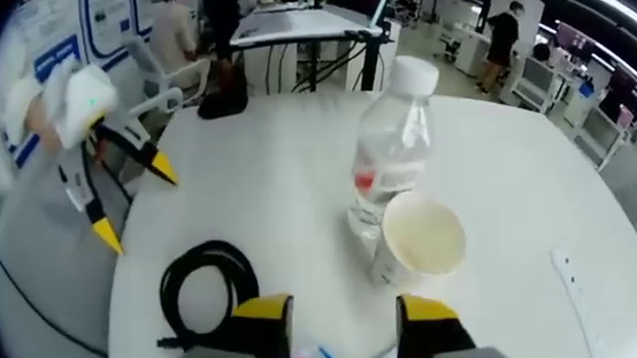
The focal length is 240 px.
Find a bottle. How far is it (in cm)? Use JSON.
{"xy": [393, 146], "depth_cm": 16.3}
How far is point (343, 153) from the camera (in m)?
0.343
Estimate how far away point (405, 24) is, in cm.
465.8
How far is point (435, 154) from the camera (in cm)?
36.7
